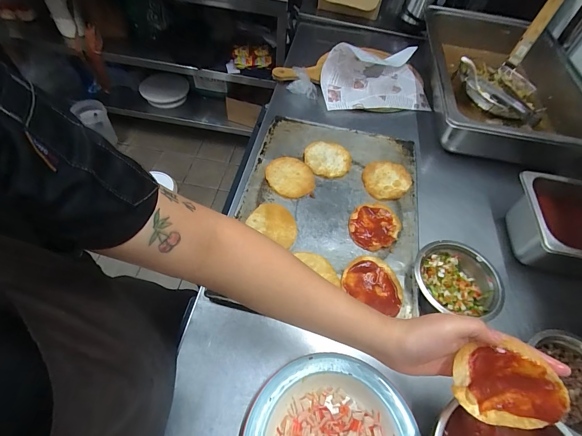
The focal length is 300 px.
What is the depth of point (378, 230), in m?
0.558
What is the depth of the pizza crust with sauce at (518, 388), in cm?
29.2
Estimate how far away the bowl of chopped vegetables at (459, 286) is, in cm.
48.7
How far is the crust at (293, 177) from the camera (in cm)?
61.3
